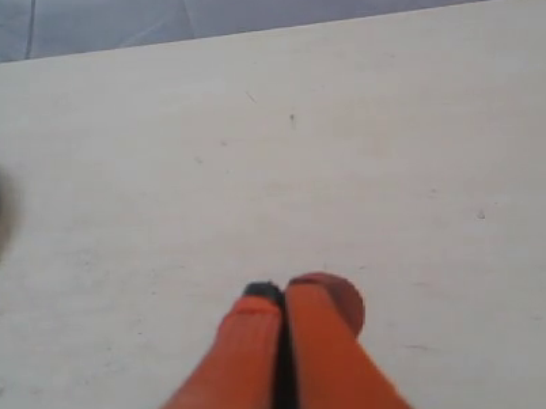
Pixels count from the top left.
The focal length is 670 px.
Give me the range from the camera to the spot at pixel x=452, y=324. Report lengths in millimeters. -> about 351 mm
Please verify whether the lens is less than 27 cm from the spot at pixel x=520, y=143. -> no
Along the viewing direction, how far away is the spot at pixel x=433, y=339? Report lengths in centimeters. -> about 34.5 cm
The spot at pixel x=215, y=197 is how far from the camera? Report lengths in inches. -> about 18.8 in
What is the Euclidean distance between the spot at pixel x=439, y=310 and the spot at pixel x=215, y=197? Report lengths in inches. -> about 7.3 in
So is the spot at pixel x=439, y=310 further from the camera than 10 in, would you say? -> yes
